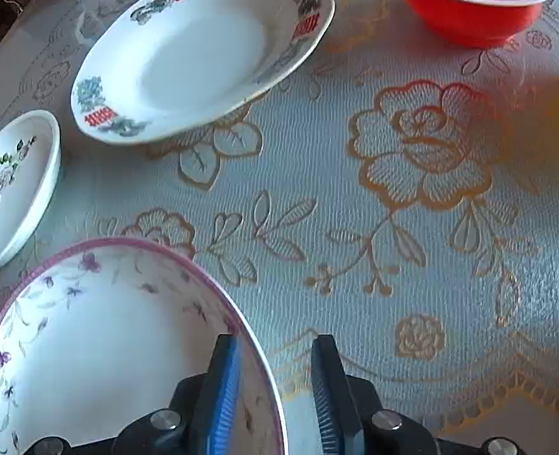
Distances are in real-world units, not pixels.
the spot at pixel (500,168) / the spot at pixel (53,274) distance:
26 centimeters
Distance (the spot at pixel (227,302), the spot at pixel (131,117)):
15 centimeters
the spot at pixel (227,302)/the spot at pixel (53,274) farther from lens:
The spot at pixel (53,274)
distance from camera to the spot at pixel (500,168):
17 centimeters
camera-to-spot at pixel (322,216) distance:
19 centimeters
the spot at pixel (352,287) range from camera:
17 centimeters
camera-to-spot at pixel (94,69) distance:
26 centimeters
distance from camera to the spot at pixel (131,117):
23 centimeters
